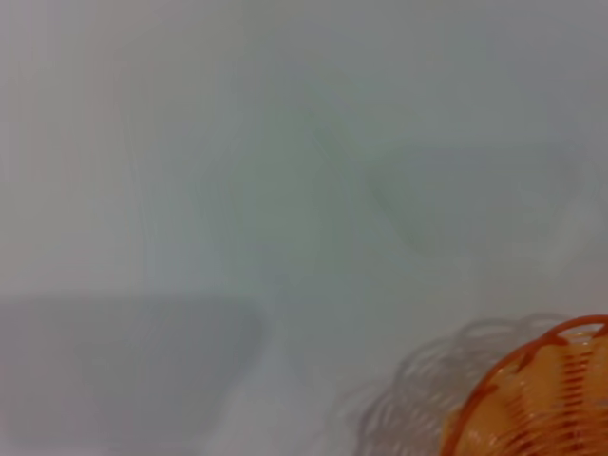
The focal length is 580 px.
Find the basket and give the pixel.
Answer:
(541, 398)

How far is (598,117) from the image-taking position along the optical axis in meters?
0.336

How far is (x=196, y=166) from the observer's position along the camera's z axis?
29.7 cm

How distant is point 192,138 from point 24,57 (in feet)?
0.312

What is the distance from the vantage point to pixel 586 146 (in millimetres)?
325

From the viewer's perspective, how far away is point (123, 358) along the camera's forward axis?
27.0cm

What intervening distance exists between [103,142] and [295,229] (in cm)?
10.9

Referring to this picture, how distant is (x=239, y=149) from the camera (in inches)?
11.85

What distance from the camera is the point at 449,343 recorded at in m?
0.280

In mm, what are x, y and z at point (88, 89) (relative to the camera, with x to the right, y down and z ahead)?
(-109, -74, 305)

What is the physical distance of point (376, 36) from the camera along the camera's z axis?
1.091 ft

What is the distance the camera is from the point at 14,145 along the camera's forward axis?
292 millimetres

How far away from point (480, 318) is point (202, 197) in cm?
14.9

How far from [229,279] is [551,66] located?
228 mm

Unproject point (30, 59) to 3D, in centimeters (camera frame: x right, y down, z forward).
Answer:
(-13.9, -8.9, 30.4)
